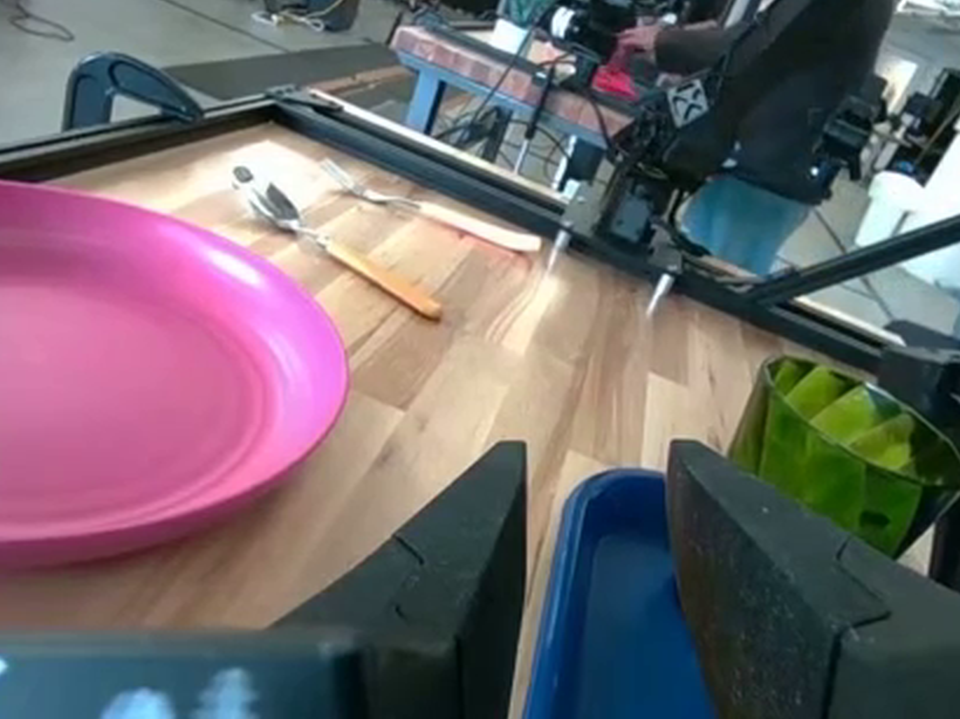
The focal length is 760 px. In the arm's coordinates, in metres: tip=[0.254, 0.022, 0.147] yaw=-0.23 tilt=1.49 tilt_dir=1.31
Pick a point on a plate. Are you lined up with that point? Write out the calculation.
Plate: pixel (66, 373)
Going straight down, the gripper lands: below the picture
Offset right in the picture ≈ -0.176 m
Offset up in the picture ≈ 0.209 m
Picture right, in the arm's axes = (cos(yaw), sin(yaw)) = (cos(-0.23), sin(-0.23)) = (0.974, -0.228)
Picture up, in the arm's axes = (-sin(yaw), cos(yaw)) = (0.228, 0.974)
Move = offset right × picture right + offset up × picture up = -0.176 × (0.974, -0.228) + 0.209 × (0.228, 0.974) = (-0.124, 0.244) m
New position = tip + move = (0.254, 0.022) + (-0.124, 0.244) = (0.130, 0.266) m
Distance to move = √((-0.124)² + 0.244²) = 0.274 m
Lined up (within 0.02 m)? 0.274 ≥ 0.02, so no
